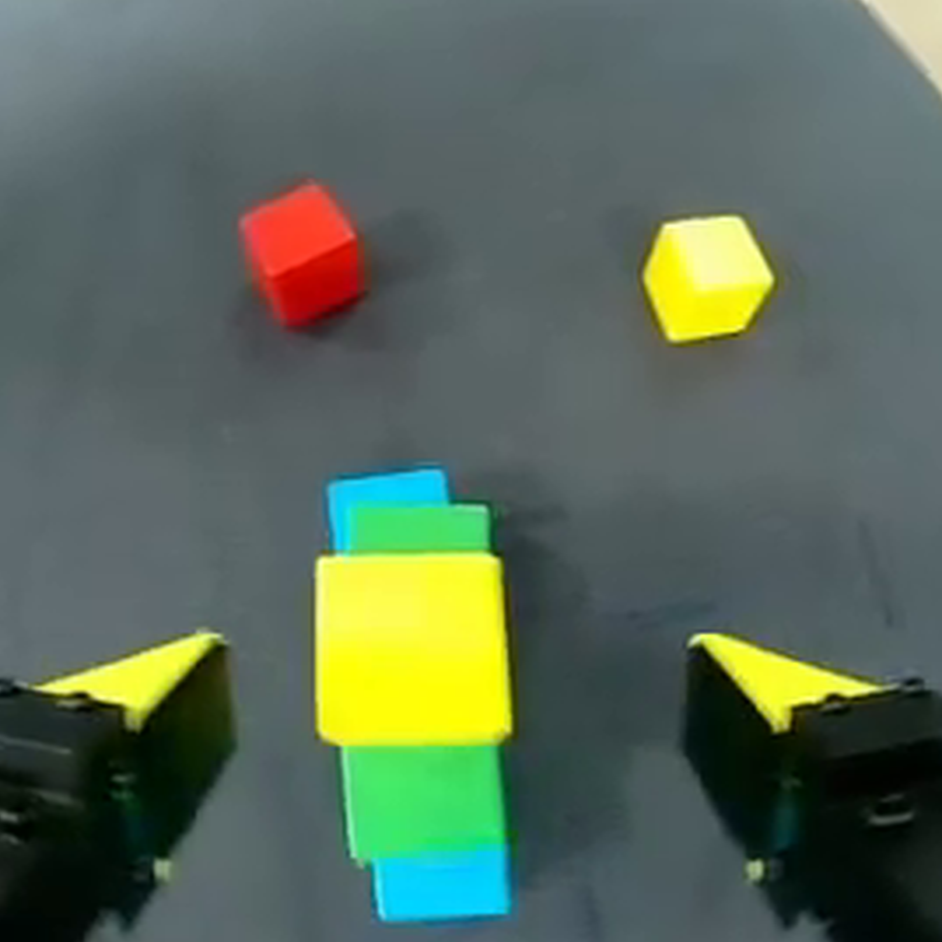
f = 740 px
Side to side, the width of the red cube @ [302, 250] is about 1.4 inches.
The estimated depth of the red cube @ [302, 250] from the camera is 9.0 inches.
Measured from the camera, the yellow cube @ [709, 278] is 9.1 inches away.
From where the picture was taken, the green cube @ [411, 796] is about 4.9 inches away.
